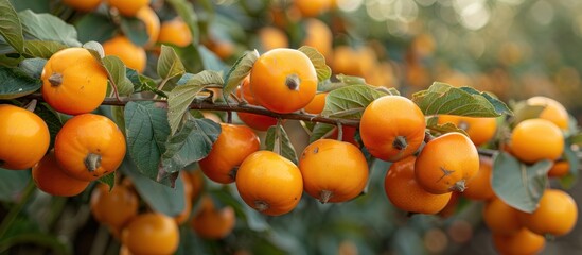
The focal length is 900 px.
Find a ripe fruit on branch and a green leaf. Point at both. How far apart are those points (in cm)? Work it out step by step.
Ripe fruit on branch: pixel (89, 147), depth: about 48.6 cm
Green leaf: pixel (458, 102), depth: about 52.0 cm
Offset in the image plane: about 20.6 cm
Depth offset = 52.0 - 48.6 = 3.4 cm
Distance = sqrt(offset in the image plane^2 + depth offset^2) = sqrt(20.6^2 + 3.4^2) = 20.9 cm
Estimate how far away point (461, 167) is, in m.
0.509
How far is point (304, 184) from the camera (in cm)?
52.0
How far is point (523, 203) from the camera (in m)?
0.613
